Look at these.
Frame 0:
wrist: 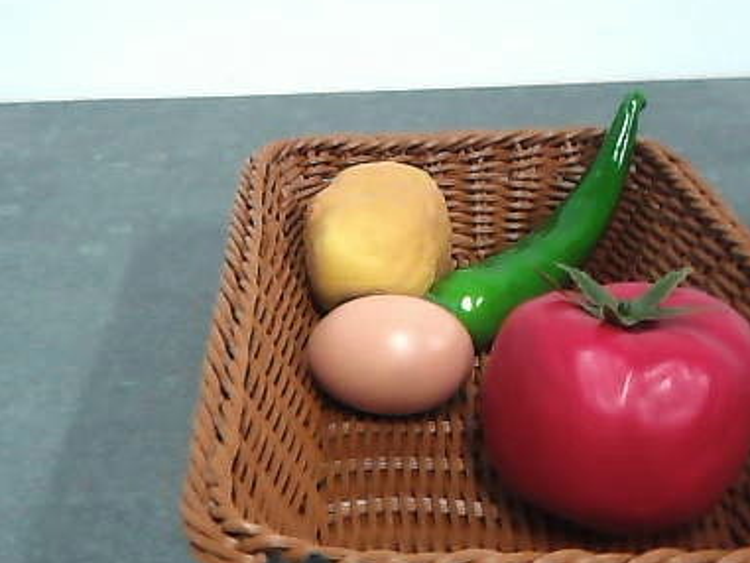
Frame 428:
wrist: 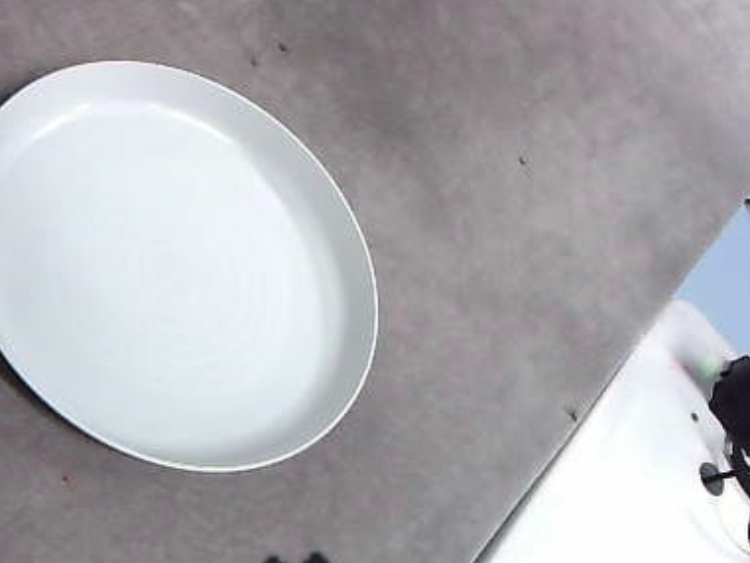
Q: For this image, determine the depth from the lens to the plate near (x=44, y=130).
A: 14.6 inches
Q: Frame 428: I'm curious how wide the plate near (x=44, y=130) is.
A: 7.3 inches
